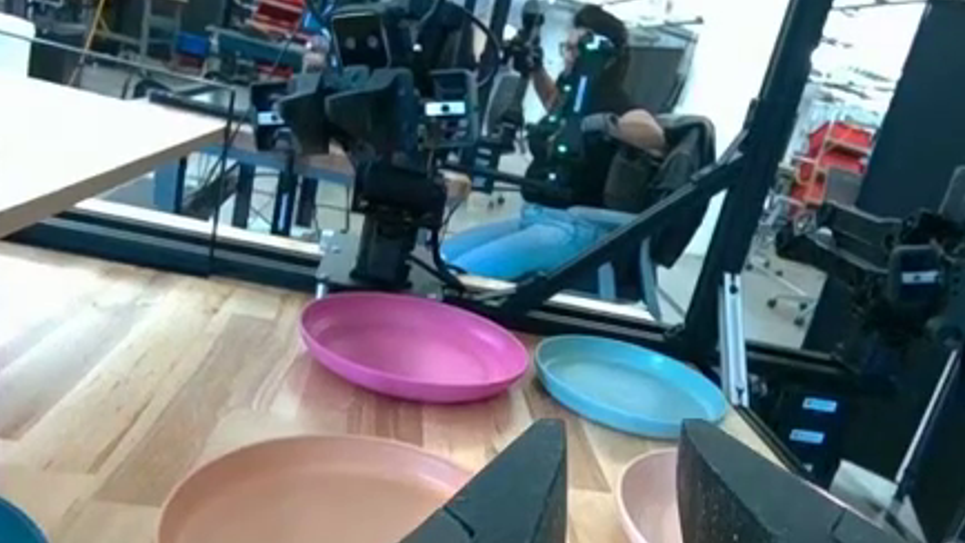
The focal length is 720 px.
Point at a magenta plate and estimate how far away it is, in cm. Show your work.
Location: (410, 346)
Opposite edges: (300, 323), (524, 373)
Apparent size = √((524 - 300)² + (373 - 323)²) = 230 px
Actual size ≈ 19.3 cm
Distance from the camera = focal length · actual size / apparent size = 720 · 19.3 / 230 = 60.4 cm
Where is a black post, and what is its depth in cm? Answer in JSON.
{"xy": [770, 123], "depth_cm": 76.3}
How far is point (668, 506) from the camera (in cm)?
51.2
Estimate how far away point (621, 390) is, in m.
0.697
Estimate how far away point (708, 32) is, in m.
3.323
